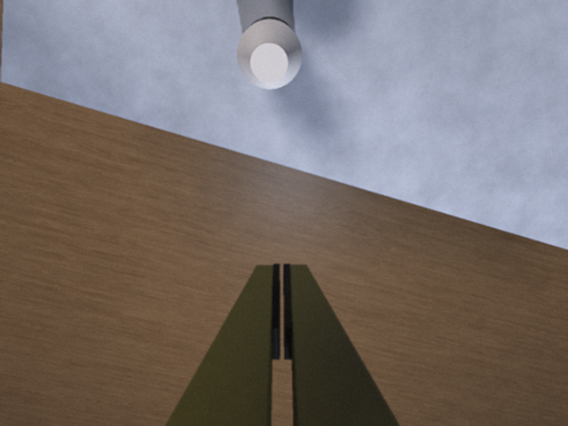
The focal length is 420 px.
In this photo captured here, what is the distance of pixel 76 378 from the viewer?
1.574 metres

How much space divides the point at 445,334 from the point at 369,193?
2.129 ft

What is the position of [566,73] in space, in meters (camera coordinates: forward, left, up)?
(0.511, -0.343, 0.170)

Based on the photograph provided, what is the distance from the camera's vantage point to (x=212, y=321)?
1468 millimetres

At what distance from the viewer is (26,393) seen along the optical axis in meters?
1.602

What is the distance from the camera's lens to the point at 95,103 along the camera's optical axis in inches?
20.20

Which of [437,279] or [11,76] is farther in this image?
[437,279]

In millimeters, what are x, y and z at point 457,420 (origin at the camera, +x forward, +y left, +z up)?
(1731, -713, -852)

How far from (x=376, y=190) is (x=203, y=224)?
817 mm

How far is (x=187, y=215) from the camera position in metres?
1.281

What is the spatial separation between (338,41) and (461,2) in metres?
0.142

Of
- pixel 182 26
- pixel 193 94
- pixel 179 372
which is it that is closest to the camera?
pixel 182 26

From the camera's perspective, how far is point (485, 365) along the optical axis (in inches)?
62.77

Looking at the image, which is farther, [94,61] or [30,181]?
[30,181]

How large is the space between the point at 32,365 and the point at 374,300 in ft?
4.138

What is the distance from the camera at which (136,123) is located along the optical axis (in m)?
1.153

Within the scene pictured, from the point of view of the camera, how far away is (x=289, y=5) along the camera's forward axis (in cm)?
47.1
